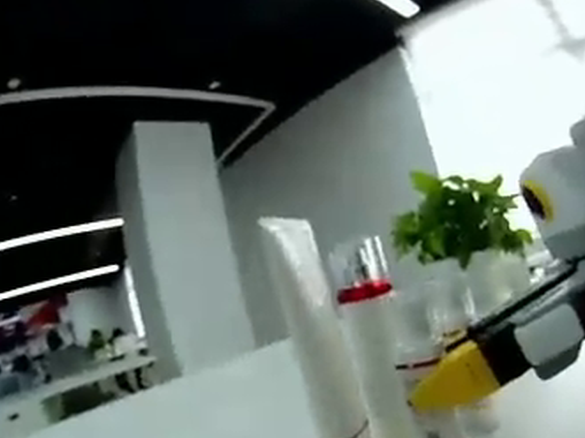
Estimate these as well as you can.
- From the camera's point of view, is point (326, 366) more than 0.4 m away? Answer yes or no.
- No
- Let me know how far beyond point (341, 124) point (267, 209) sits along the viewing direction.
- 0.73 m
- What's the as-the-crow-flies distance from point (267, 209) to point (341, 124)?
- 1.21 m
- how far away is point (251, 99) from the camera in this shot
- 3.37 m
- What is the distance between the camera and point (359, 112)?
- 3.04 m
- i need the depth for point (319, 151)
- 3.37 m
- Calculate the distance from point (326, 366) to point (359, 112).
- 3.03 m
